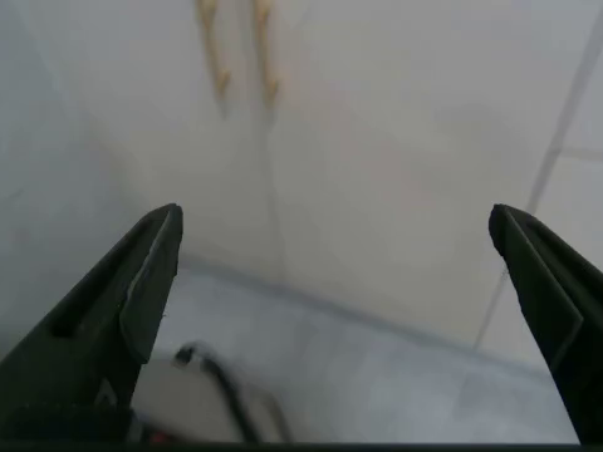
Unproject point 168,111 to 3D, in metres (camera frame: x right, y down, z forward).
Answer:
(-0.254, -0.221, 0.794)

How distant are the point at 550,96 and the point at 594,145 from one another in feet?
0.28

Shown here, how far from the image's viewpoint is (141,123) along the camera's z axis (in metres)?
0.85

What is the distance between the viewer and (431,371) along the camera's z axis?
2.694 feet

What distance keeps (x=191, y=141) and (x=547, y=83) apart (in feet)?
2.04

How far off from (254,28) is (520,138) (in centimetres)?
40.4

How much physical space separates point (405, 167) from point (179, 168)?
1.639 feet

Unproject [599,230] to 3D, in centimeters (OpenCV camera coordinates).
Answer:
(42.5, 0.6, 57.4)

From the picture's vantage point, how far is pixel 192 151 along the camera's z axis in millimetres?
851

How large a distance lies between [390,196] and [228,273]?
51.5cm

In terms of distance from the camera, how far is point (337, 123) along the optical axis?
2.151 feet

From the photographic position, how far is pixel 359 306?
0.95 metres

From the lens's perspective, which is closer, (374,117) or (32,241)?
(374,117)

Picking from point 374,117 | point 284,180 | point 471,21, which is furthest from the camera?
point 284,180

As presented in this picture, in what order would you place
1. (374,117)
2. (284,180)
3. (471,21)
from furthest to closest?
(284,180), (374,117), (471,21)

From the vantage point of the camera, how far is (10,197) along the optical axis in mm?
805

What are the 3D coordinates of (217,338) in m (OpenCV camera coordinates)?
(-0.188, 0.254, 0.936)

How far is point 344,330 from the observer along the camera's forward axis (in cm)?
91.1

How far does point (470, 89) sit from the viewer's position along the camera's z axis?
520 millimetres

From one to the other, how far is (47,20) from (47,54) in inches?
3.00

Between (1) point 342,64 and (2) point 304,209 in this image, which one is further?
(2) point 304,209

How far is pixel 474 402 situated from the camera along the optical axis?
2.514ft

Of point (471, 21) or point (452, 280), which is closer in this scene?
point (471, 21)
